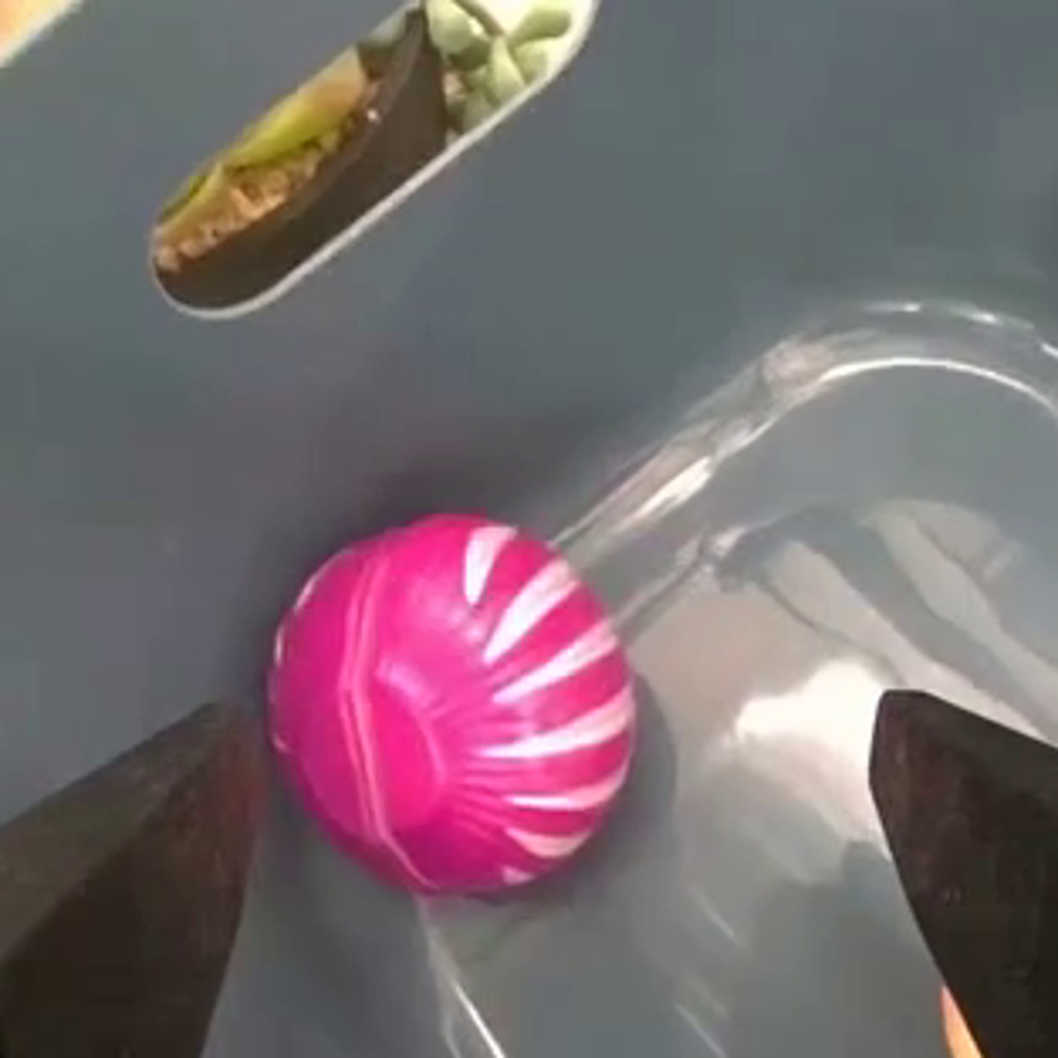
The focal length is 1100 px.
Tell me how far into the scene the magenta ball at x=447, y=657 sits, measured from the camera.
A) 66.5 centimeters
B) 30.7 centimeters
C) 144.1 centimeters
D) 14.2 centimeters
D)
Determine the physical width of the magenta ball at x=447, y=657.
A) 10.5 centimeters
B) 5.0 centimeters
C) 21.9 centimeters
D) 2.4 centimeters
B)
